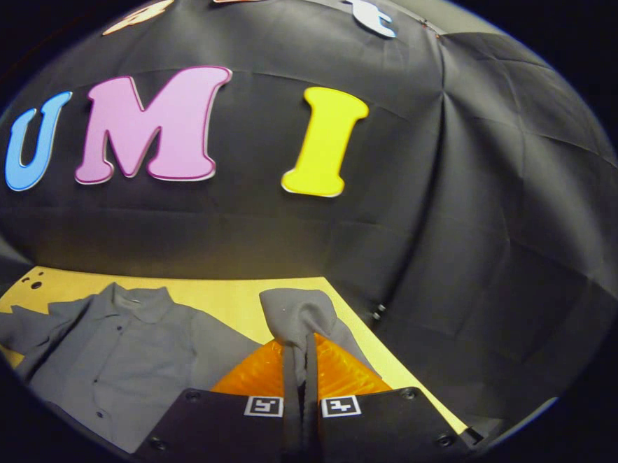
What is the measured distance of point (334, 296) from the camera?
62.0cm

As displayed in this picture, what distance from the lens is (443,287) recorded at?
1.857 feet

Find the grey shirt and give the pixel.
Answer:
[122, 354]

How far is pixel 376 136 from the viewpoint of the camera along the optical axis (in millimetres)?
519

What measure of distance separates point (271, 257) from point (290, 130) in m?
0.376

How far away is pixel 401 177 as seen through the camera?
1.984 feet

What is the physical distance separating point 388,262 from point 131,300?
0.770 m

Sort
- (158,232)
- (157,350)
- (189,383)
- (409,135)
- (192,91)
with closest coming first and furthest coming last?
(189,383), (157,350), (192,91), (158,232), (409,135)

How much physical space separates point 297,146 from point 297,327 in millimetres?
438

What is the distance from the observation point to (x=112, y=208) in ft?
1.216

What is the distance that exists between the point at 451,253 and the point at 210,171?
0.676 metres

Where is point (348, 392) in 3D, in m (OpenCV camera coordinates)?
(0.017, 0.074, 0.068)

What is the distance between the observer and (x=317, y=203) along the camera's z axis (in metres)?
0.566

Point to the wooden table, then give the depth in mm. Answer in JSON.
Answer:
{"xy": [241, 298], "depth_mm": 535}

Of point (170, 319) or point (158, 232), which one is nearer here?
point (170, 319)

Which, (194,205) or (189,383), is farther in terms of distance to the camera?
(194,205)

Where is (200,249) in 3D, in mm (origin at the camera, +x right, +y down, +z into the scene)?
(-276, 50, 522)

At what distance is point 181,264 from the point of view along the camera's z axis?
52.3 centimetres

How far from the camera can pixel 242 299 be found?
529 mm
